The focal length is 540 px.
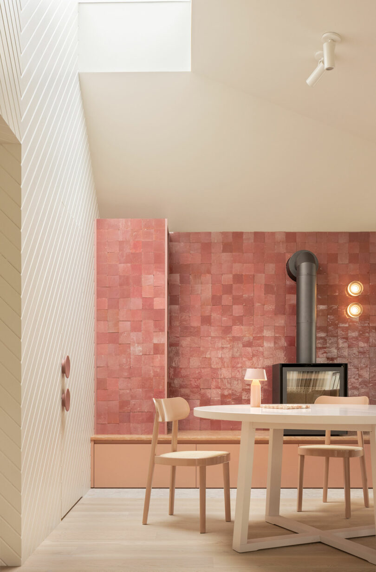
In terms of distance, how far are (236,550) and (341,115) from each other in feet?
10.6

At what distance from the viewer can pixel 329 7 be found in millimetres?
3105

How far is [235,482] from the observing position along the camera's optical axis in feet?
15.4

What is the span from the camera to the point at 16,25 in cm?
265

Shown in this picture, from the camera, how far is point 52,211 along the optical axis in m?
3.42

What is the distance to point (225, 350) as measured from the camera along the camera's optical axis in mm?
5496

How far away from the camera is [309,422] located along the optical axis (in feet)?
8.54

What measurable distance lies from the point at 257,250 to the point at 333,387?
5.09 ft

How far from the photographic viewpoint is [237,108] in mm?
4418

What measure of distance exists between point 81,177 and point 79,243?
548mm

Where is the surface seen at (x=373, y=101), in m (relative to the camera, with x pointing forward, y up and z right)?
(3.96, 1.34, 1.35)

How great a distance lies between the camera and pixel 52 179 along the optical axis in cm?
343

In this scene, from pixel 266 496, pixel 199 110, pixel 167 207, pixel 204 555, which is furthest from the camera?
pixel 167 207

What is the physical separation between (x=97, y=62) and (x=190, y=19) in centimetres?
79

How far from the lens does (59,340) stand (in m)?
3.57

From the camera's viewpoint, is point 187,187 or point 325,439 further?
point 187,187

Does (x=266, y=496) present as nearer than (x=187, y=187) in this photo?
Yes

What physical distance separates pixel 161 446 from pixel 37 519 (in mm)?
1800

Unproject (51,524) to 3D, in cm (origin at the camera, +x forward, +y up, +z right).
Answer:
(332, -145, -83)

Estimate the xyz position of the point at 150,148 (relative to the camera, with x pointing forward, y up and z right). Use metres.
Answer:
(4.79, 1.21, -0.33)

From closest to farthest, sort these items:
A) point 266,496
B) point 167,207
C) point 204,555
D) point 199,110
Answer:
point 204,555, point 266,496, point 199,110, point 167,207

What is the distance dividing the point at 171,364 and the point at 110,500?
1578 millimetres

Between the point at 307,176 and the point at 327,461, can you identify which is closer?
the point at 327,461
